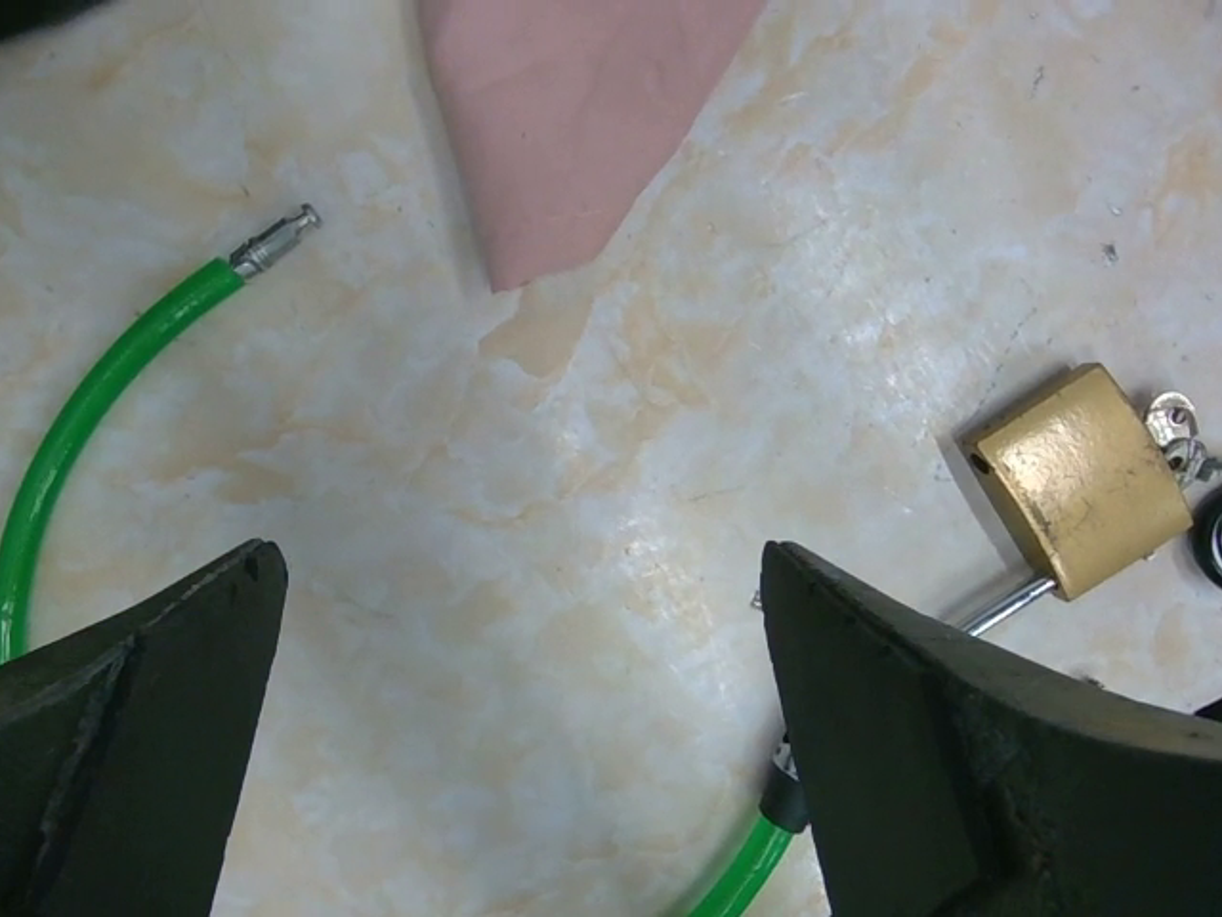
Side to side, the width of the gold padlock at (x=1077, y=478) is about 0.05 meters.
